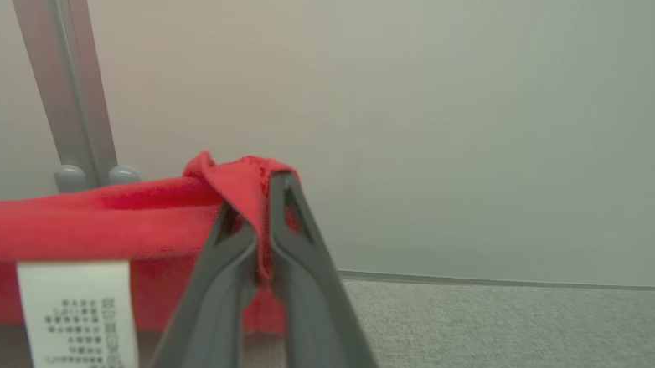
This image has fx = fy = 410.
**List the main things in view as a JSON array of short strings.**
["red cloth", "white label", "gripper jaws", "grey metal post", "pale wall or panel", "grey speckled surface"]

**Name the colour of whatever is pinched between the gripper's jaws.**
Red

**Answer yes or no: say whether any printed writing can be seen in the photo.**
Yes

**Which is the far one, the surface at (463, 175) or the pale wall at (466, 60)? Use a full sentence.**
Between the surface at (463, 175) and the pale wall at (466, 60), the more distant from the lens is the surface at (463, 175).

